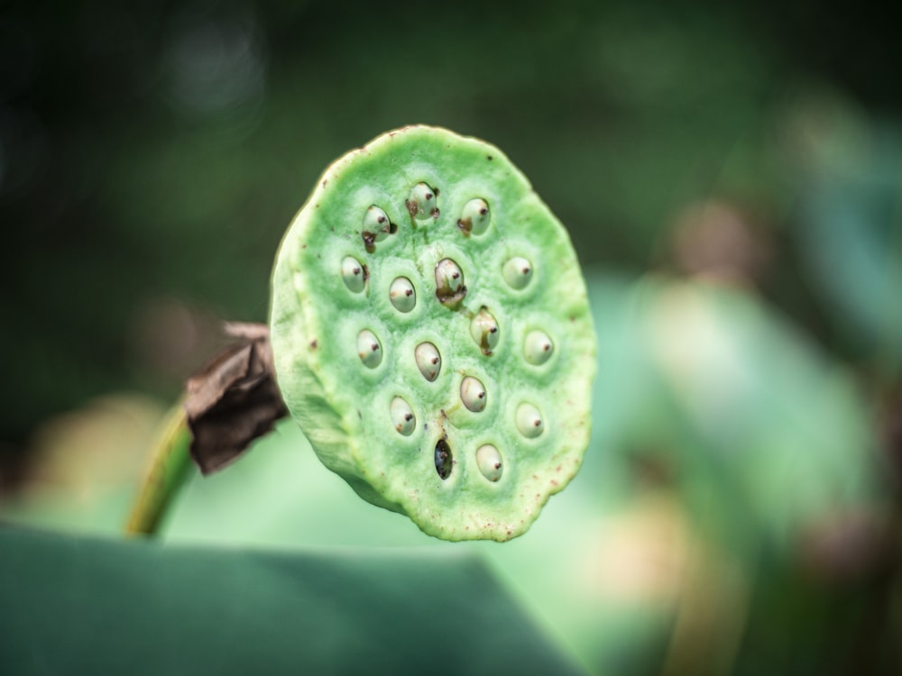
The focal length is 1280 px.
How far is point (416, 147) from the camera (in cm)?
27.1
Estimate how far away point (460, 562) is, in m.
0.303
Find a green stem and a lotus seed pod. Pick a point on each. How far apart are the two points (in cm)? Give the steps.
Green stem: at (162, 474), depth ≈ 30.3 cm
Lotus seed pod: at (439, 346), depth ≈ 27.8 cm
Offset in the image plane ≈ 7.2 cm
Depth offset = 30.3 - 27.8 = 2.5 cm
Straight-line distance = √(offset in the image plane² + depth offset²) = √(7.2² + 2.5²) = 7.6 cm
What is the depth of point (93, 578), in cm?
27.1
